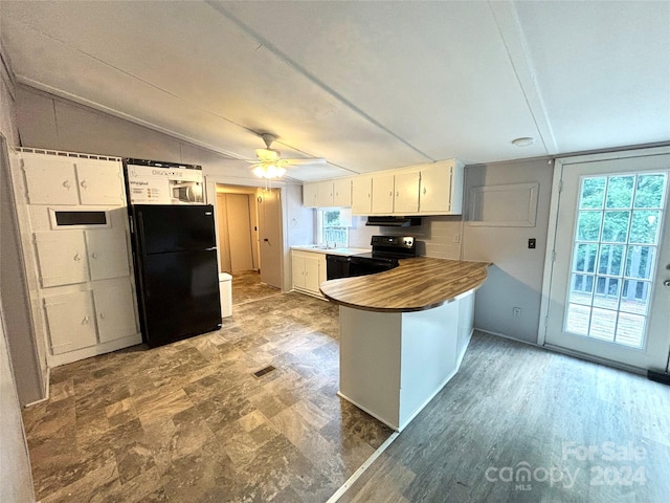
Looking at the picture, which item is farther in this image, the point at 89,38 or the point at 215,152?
the point at 215,152

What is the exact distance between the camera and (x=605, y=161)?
8.50 feet

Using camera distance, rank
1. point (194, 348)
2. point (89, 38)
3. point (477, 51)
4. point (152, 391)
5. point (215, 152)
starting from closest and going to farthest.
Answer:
point (477, 51)
point (89, 38)
point (152, 391)
point (194, 348)
point (215, 152)

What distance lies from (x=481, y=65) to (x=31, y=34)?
9.61 feet

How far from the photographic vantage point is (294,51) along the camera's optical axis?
1.56 metres

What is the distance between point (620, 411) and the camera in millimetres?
2045

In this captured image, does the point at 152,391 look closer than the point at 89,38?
No

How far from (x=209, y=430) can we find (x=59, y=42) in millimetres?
2916

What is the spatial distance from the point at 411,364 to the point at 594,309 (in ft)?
7.67

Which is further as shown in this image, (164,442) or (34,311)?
(34,311)

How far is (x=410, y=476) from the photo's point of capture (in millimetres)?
1543

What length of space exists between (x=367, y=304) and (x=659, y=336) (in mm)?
2946

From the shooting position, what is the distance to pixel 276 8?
4.18ft

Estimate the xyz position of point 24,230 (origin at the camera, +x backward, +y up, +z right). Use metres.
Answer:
(-2.37, 0.19, -2.77)

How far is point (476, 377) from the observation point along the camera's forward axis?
8.13 ft

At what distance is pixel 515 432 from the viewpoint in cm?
185

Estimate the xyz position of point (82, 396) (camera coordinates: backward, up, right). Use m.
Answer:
(-2.26, -1.23, -2.15)

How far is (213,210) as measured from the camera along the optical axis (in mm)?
3381

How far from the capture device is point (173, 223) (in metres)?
3.06

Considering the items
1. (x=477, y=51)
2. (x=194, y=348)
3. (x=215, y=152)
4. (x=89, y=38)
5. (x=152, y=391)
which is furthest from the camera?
(x=215, y=152)

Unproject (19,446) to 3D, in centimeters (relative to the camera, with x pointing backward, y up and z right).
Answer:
(-121, -89, -143)

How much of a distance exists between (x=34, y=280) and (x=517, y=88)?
4.20 m

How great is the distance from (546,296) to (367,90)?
2.94 m
